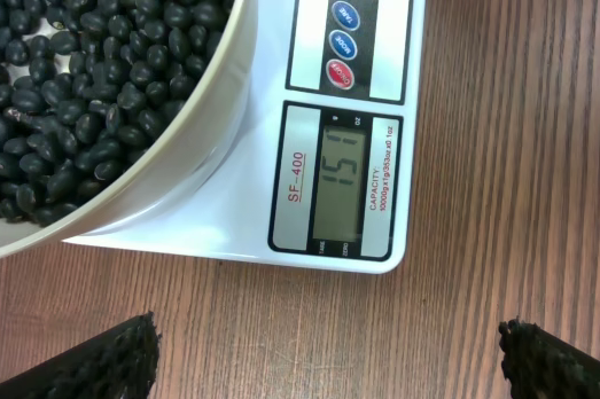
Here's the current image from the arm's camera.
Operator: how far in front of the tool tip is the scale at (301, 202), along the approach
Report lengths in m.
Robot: 0.080 m forward.
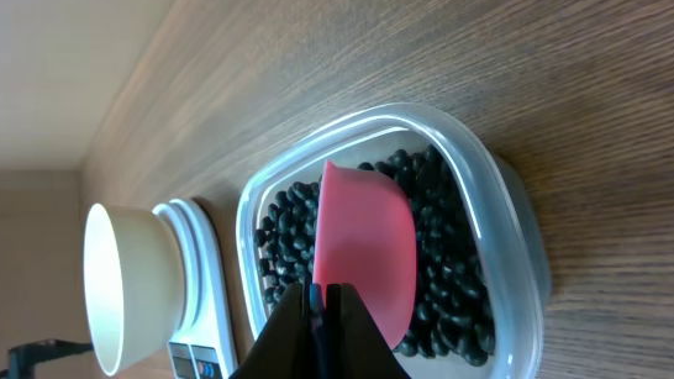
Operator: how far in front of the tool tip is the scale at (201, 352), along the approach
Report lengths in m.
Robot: 0.218 m forward.
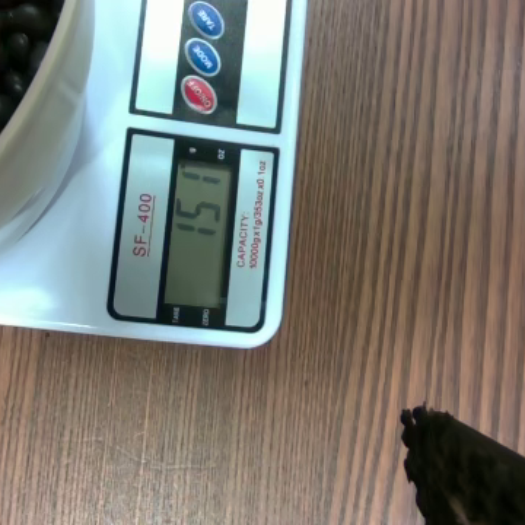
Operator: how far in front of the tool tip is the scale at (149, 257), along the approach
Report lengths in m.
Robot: 0.080 m forward.
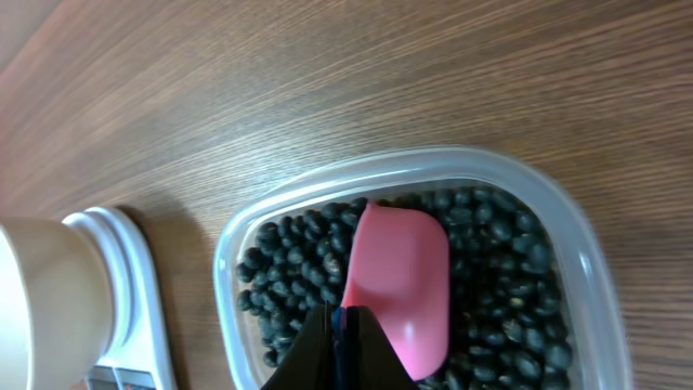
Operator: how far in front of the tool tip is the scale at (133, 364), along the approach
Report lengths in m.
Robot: 0.156 m forward.
